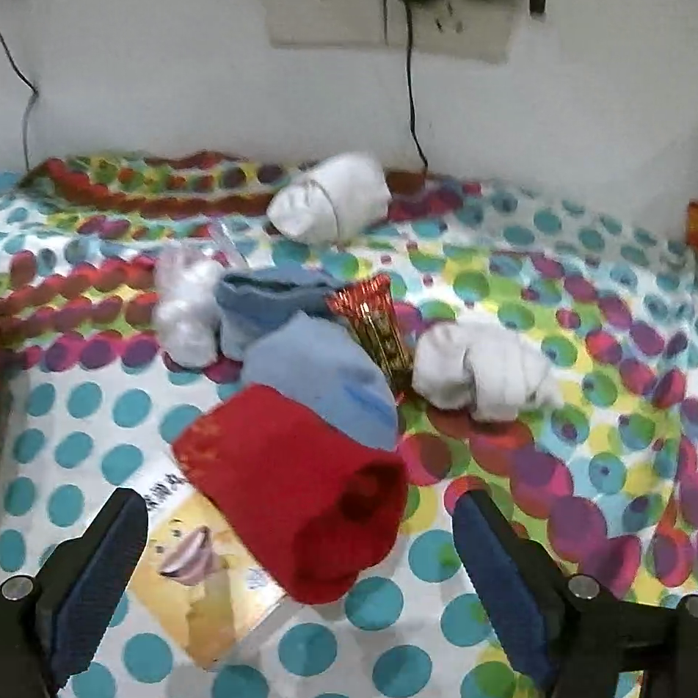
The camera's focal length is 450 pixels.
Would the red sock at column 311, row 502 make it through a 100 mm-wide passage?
yes
